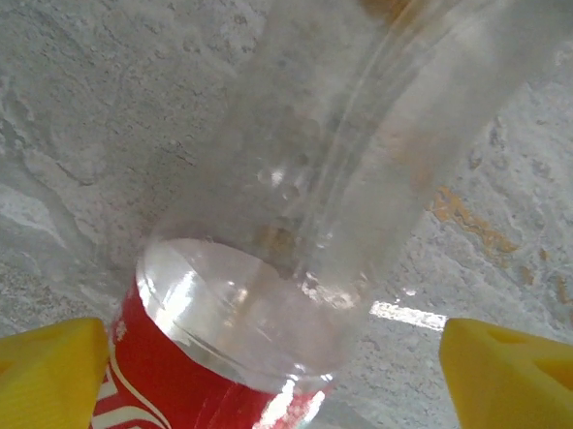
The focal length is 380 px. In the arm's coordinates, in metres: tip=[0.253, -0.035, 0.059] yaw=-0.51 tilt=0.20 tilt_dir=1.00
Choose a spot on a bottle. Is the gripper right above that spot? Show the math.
Bottle: at (272, 285)
Where the gripper would land: (272, 340)
Error right in the image ≈ 0.000 m
Error up in the image ≈ -0.004 m
Image right, in the arm's axes = (cos(yaw), sin(yaw)) = (cos(-0.51), sin(-0.51)) = (0.873, -0.488)
Image up, in the arm's axes = (-sin(yaw), cos(yaw)) = (0.488, 0.873)
Move = error right × image right + error up × image up = 0.000 × (0.873, -0.488) + (-0.004) × (0.488, 0.873) = (-0.002, -0.003) m
Target = tip + move = (0.253, -0.035) + (-0.002, -0.003) = (0.251, -0.038) m
Length of the move = √((-0.002)² + (-0.003)²) = 0.004 m
Lined up (within 0.02 m)? 0.004 < 0.02, so yes
